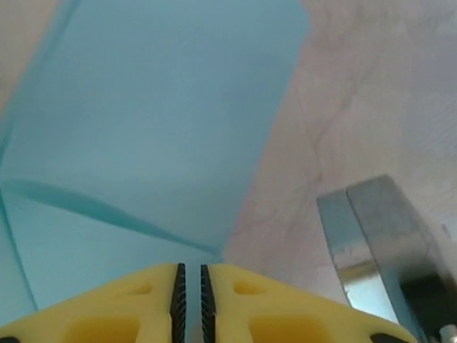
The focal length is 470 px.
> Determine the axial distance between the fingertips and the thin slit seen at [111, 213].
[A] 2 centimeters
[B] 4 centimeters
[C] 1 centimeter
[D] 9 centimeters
B
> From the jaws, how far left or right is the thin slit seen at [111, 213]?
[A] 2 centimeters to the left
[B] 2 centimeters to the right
A
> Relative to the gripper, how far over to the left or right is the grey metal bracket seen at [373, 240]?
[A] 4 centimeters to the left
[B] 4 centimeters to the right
B
